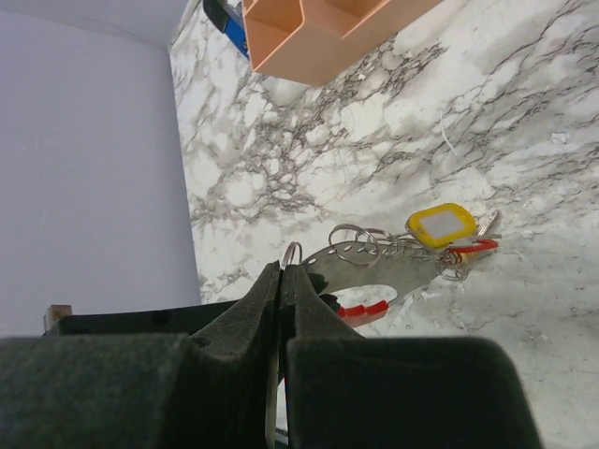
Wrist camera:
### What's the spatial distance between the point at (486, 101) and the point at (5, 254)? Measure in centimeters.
67.9cm

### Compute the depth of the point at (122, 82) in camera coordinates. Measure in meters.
0.729m

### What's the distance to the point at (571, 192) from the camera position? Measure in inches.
9.5in

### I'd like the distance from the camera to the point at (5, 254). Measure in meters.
0.564m

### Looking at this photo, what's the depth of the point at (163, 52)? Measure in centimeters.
79.9cm

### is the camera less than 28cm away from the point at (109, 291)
Nope

